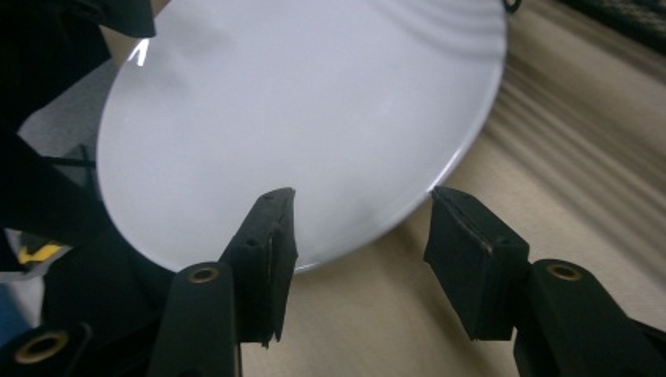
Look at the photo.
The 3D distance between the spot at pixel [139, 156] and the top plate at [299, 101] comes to 4 inches.
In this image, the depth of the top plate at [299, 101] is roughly 7 inches.
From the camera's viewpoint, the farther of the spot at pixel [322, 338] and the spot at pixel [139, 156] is the spot at pixel [139, 156].
